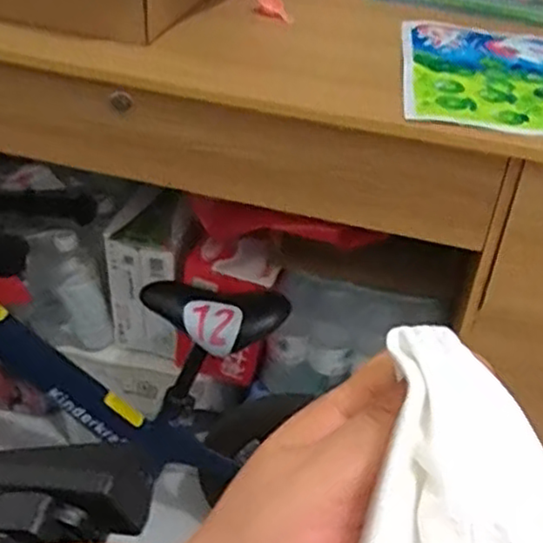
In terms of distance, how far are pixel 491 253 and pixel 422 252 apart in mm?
226

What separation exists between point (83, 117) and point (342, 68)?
273 millimetres

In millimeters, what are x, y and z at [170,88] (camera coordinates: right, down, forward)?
(-89, -166, 658)

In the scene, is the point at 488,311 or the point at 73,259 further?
the point at 73,259

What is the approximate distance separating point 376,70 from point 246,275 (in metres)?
0.325

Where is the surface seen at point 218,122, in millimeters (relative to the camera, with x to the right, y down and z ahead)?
(-48, -144, 695)

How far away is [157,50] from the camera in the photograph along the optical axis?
70.3 centimetres

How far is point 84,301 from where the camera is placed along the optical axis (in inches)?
40.63

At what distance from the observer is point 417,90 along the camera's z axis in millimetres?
663

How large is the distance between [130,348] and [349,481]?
90.9cm

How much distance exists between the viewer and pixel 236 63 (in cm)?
69.5

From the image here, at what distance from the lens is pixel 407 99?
0.641m

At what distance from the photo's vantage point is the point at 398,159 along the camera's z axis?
69.5 cm

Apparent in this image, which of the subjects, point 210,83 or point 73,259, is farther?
point 73,259

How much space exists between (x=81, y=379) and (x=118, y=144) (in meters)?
0.437

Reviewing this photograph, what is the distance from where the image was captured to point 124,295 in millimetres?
1008

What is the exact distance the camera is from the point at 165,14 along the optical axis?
0.748 metres

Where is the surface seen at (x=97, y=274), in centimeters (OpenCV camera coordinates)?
(-24.2, 0.8, 100.8)

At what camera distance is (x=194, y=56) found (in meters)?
0.693

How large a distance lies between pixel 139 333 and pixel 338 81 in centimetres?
50.9
